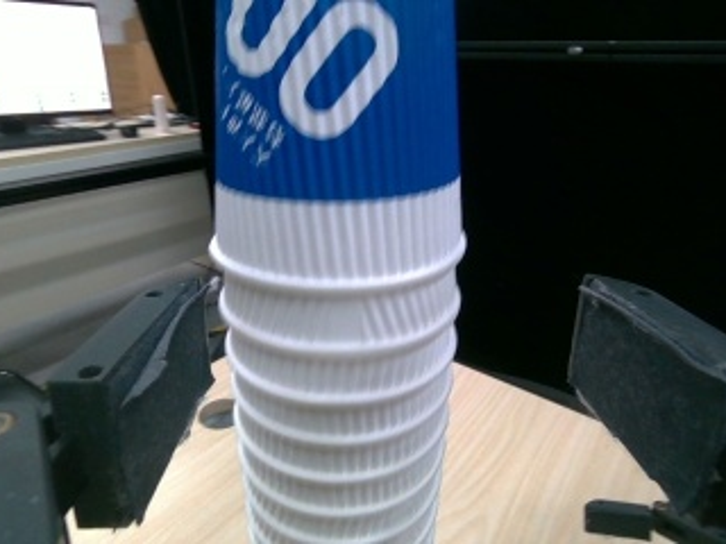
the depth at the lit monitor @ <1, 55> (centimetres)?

144.2 centimetres.

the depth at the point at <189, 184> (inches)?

73.0 inches.

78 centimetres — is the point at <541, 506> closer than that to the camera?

Yep.

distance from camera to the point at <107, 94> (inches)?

66.7 inches.

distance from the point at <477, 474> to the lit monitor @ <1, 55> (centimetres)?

177.1 centimetres.

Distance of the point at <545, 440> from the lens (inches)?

19.9 inches.

